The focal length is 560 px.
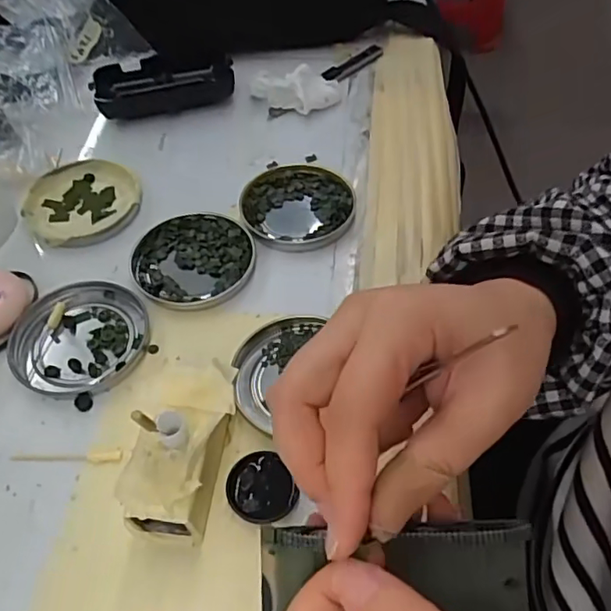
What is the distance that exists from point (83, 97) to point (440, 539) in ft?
1.469

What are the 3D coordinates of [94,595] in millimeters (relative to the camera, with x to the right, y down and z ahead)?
(-97, 134, 251)

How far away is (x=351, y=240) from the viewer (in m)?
0.382

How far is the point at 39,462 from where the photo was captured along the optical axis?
0.292 meters

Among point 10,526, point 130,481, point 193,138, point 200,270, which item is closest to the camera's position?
point 130,481

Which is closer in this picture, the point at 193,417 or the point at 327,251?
the point at 193,417

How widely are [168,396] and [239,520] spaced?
70 millimetres

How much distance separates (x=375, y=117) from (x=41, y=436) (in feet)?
1.111

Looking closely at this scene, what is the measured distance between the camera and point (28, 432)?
0.306 meters

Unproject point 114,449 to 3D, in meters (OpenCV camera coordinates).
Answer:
(-0.101, 0.077, 0.293)

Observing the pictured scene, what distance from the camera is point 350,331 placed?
7.73 inches

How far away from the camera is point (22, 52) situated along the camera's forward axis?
49.1cm

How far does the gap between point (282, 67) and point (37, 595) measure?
1.425 ft

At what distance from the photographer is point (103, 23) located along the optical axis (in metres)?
0.517

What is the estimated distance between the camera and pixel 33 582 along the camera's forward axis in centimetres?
25.6

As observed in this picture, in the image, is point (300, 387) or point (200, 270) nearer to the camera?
point (300, 387)

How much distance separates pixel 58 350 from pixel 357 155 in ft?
0.864

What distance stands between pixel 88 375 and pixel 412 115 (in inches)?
12.75

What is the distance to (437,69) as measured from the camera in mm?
505

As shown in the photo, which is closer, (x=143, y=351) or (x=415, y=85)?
(x=143, y=351)

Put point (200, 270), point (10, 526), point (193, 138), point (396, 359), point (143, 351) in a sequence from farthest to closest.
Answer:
1. point (193, 138)
2. point (200, 270)
3. point (143, 351)
4. point (10, 526)
5. point (396, 359)

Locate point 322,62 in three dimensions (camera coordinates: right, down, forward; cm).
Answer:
(1.6, -21.2, 51.3)

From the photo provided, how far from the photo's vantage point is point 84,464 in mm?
290
